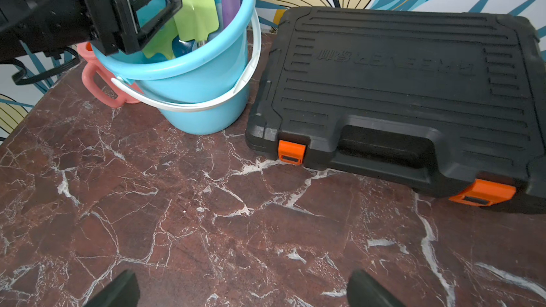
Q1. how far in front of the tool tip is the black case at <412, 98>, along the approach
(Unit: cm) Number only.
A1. 22.9

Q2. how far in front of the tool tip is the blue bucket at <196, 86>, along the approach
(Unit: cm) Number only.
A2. 22.2

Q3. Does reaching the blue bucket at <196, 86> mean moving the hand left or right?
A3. left

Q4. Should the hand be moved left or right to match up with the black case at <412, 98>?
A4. right

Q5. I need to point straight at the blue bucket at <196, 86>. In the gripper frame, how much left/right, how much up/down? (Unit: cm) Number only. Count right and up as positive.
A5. [-6.0, 3.7]

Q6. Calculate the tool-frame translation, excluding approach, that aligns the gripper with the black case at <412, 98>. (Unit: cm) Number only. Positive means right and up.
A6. [22.4, 2.2]

